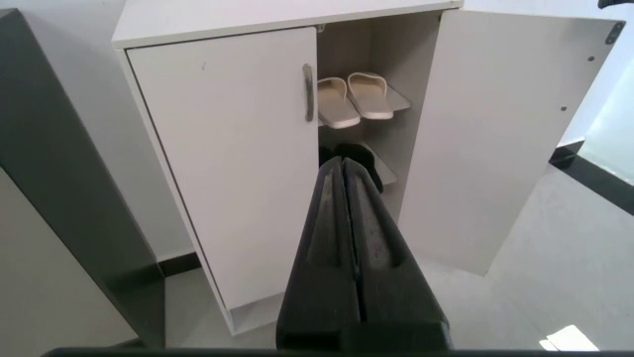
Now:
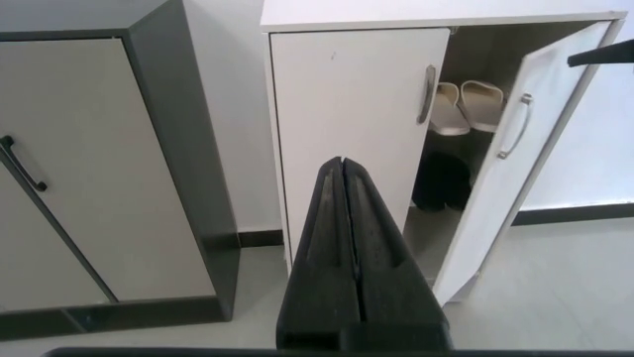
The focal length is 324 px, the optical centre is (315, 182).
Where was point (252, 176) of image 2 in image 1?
[159, 200]
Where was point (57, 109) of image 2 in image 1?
out of view
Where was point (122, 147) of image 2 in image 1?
out of view
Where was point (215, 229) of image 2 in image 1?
[128, 264]
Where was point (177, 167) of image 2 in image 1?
[54, 208]
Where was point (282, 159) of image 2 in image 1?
[176, 179]
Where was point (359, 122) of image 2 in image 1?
[247, 129]
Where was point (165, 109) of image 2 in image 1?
[22, 146]
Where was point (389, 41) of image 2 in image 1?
[257, 44]
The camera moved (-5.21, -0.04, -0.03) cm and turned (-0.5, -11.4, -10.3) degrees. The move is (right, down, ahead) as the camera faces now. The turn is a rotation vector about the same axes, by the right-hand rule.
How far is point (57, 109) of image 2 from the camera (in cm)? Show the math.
Same point in image 1: out of view, so can't triangulate
Depth: about 41.9 cm
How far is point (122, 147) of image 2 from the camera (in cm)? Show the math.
Same point in image 1: out of view, so can't triangulate
Depth: about 46.3 cm
